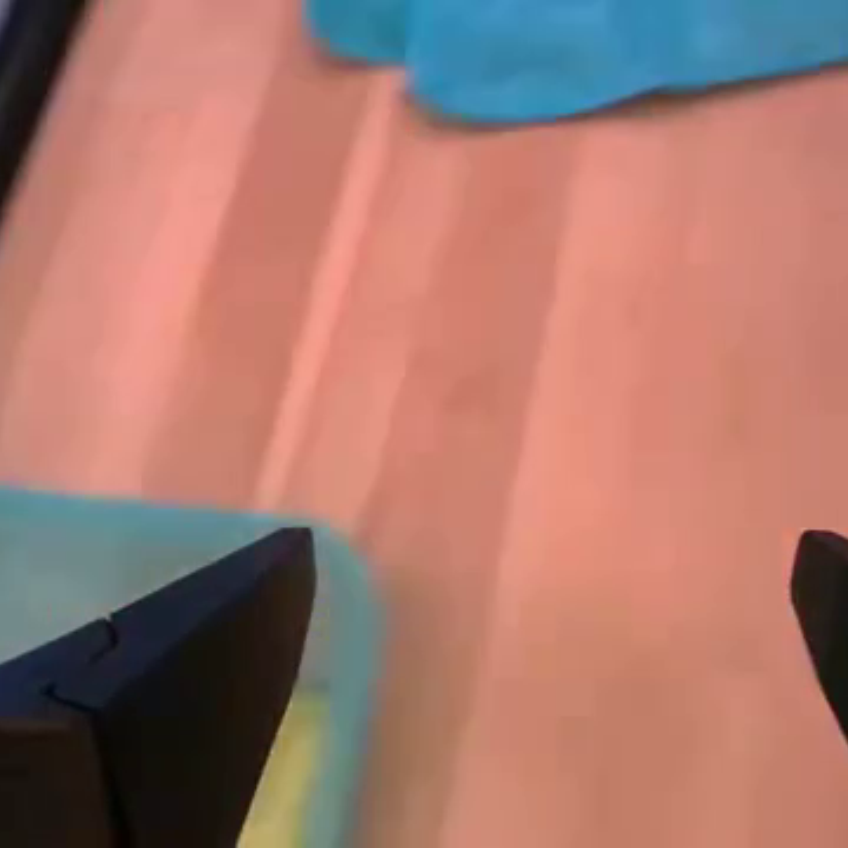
Input: distance gripper fingertips→the teal towel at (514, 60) (millimetres)? Digits only.
Output: 279
